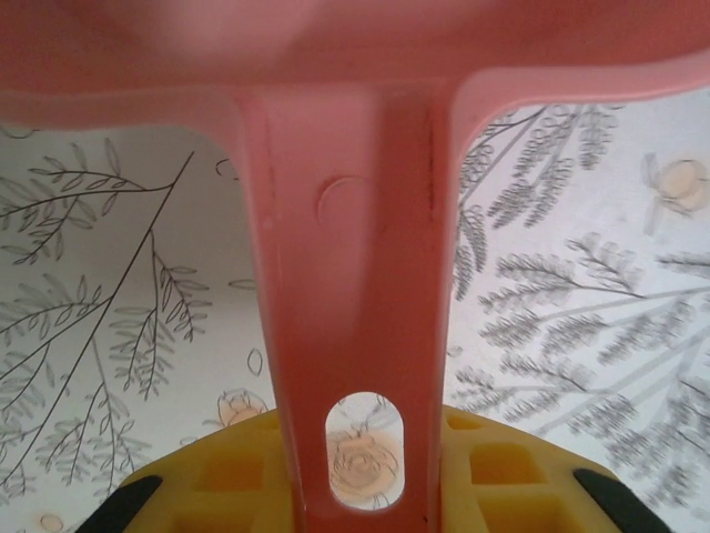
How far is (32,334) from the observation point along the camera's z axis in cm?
12.5

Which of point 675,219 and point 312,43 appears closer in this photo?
point 312,43

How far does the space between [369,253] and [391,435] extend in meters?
0.10

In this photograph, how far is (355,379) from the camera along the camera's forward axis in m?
0.06

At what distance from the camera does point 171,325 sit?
122 mm

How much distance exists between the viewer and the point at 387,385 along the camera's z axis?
0.204 feet

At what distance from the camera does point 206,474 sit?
6.7 centimetres

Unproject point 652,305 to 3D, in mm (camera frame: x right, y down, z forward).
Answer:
(78, 10, 113)

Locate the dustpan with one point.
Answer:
(355,211)

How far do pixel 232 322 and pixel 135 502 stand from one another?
0.212 ft

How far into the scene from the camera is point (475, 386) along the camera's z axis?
0.12 meters

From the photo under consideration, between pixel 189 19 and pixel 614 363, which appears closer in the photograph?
pixel 189 19

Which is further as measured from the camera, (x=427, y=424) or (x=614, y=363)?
(x=614, y=363)

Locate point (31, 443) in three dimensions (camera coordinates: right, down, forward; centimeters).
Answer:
(-10.8, 5.8, 14.1)

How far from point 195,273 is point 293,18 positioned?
6.9 cm

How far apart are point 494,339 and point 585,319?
0.02 m

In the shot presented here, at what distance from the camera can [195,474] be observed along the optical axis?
65 millimetres

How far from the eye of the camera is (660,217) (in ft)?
0.34
